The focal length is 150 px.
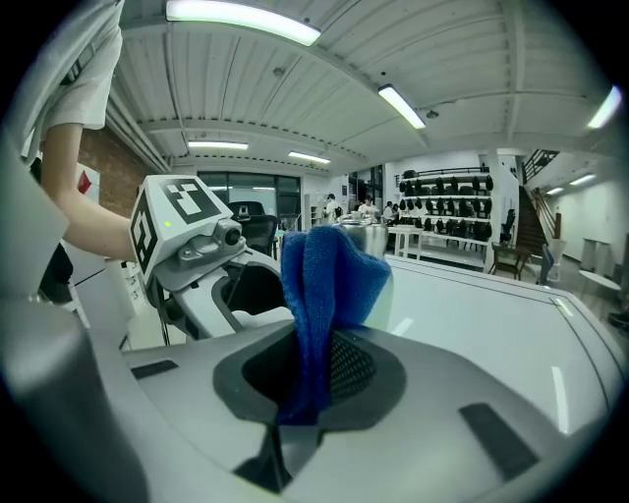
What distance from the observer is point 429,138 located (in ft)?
7.785

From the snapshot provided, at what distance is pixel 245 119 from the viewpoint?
6.734 ft

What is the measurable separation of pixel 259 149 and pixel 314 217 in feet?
8.751

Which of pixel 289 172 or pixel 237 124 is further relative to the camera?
pixel 289 172

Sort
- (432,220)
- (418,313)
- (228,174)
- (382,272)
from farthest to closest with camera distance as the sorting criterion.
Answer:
(228,174) → (432,220) → (418,313) → (382,272)

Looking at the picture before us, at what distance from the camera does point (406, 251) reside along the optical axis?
2140 mm

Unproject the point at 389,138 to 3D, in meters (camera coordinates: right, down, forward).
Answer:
(1.725, -2.591, 2.755)

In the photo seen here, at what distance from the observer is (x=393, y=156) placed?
132.54 inches

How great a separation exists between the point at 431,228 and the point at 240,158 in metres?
5.389

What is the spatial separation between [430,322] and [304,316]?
0.218 metres

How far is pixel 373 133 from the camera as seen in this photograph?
2651 mm

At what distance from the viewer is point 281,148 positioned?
347.7cm

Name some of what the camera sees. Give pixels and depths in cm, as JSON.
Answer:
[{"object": "blue cloth", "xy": [324, 295], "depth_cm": 7.9}]

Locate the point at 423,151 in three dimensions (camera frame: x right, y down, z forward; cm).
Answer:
(263.3, -238.8, 275.9)

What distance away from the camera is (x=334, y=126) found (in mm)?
2510

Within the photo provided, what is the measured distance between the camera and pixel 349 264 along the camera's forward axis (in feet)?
0.264

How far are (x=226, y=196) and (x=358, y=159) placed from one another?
4.187 meters

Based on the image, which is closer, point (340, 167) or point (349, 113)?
point (349, 113)
